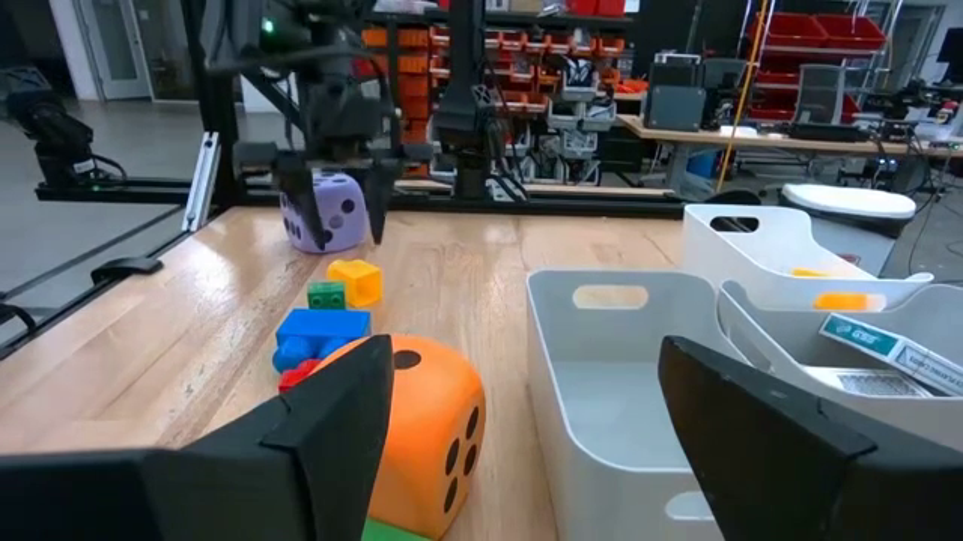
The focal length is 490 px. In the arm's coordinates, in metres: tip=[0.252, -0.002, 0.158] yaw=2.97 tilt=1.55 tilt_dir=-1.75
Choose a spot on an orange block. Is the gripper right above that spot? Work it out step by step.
Orange block: pixel (437, 426)
Going straight down, the gripper lands: below the image
Offset right in the image ≈ -0.028 m
Offset up in the image ≈ 0.082 m
Image right, in the arm's axes = (cos(yaw), sin(yaw)) = (cos(2.97), sin(2.97)) = (-0.985, 0.171)
Image up, in the arm's axes = (-sin(yaw), cos(yaw)) = (-0.171, -0.985)
Move = offset right · image right + offset up · image up = -0.028 · (-0.985, 0.171) + 0.082 · (-0.171, -0.985) = (0.014, -0.086) m
Target = tip + move = (0.252, -0.002) + (0.014, -0.086) = (0.266, -0.088) m
Distance to move = √(0.014² + (-0.086)²) = 0.087 m
Lined up (within 0.02 m)? 0.087 ≥ 0.02, so no
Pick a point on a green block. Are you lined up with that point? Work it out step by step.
Green block: pixel (325, 292)
Going straight down, the gripper lands: below the image
Offset right in the image ≈ -0.142 m
Offset up in the image ≈ 0.286 m
Image right, in the arm's axes = (cos(yaw), sin(yaw)) = (cos(2.97), sin(2.97)) = (-0.985, 0.171)
Image up, in the arm's axes = (-sin(yaw), cos(yaw)) = (-0.171, -0.985)
Move = offset right · image right + offset up · image up = -0.142 · (-0.985, 0.171) + 0.286 · (-0.171, -0.985) = (0.091, -0.306) m
Target = tip + move = (0.252, -0.002) + (0.091, -0.306) = (0.343, -0.308) m
Distance to move = √(0.091² + (-0.306)²) = 0.319 m
Lined up (within 0.02 m)? 0.319 ≥ 0.02, so no
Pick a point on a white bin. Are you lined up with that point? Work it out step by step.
White bin: pixel (733, 260)
Going straight down, the gripper lands: below the image
Offset right in the image ≈ 0.208 m
Offset up in the image ≈ 0.298 m
Image right, in the arm's axes = (cos(yaw), sin(yaw)) = (cos(2.97), sin(2.97)) = (-0.985, 0.171)
Image up, in the arm's axes = (-sin(yaw), cos(yaw)) = (-0.171, -0.985)
Move = offset right · image right + offset up · image up = 0.208 · (-0.985, 0.171) + 0.298 · (-0.171, -0.985) = (-0.256, -0.258) m
Target = tip + move = (0.252, -0.002) + (-0.256, -0.258) = (-0.004, -0.260) m
Distance to move = √((-0.256)² + (-0.258)²) = 0.363 m
Lined up (within 0.02 m)? 0.363 ≥ 0.02, so no
